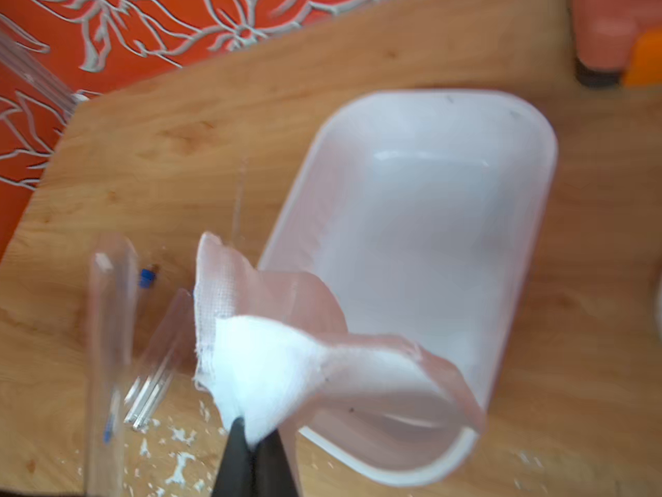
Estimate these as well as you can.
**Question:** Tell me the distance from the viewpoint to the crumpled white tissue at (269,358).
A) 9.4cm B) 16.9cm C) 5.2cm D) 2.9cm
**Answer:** A

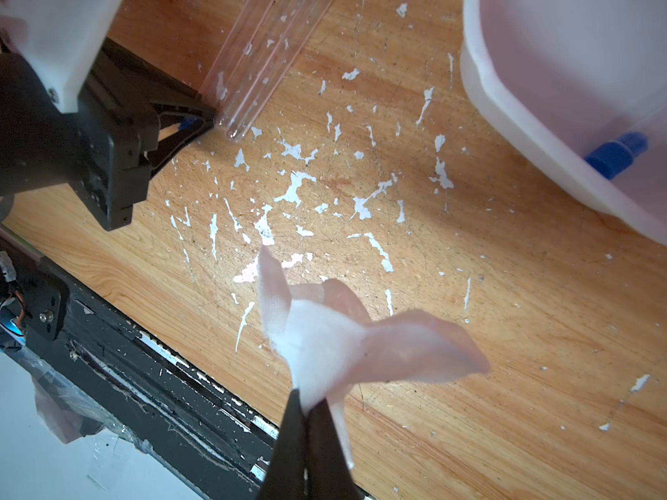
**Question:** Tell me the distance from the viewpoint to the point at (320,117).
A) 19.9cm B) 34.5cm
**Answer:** A

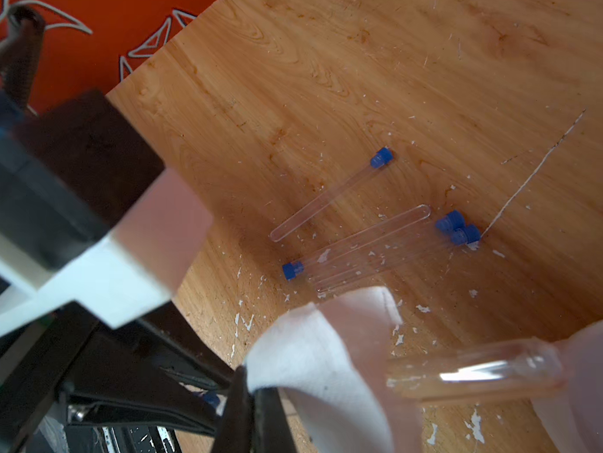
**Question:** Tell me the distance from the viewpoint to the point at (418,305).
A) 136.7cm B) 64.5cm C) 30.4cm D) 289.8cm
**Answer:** C

